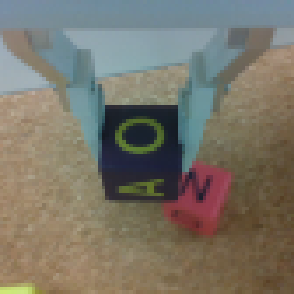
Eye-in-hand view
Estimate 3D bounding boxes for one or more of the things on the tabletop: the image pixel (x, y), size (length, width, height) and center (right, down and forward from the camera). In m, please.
- red letter cube: [201, 197], [0.036, 0.034, 0.036], [0.034, 0.034, 0.242] m

